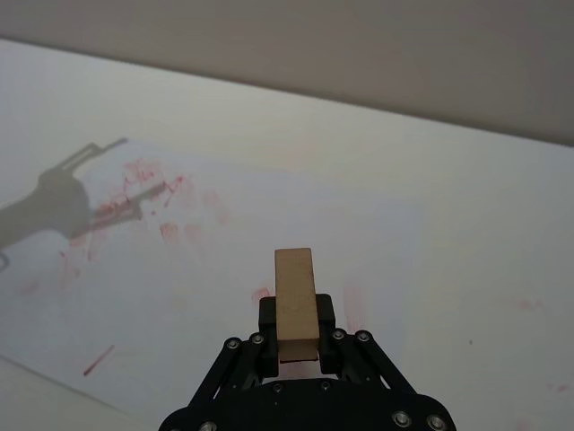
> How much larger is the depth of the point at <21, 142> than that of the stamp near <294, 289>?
Behind the stamp near <294, 289>, at a greater camera distance, sits the point at <21, 142>, by 17.4 cm.
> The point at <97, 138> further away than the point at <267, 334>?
Yes.
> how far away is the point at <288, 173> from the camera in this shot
The point at <288, 173> lies at roughly 30.1 cm from the camera.
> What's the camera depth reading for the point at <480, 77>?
In camera coordinates, the point at <480, 77> has a depth of 32.9 cm.
